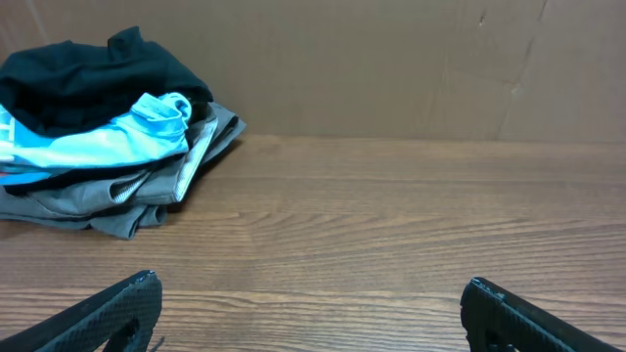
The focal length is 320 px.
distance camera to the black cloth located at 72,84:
12.8 inches.
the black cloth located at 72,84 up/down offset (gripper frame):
Up: 0.6 inches.
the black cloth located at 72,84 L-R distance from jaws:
Left: 9.8 inches.
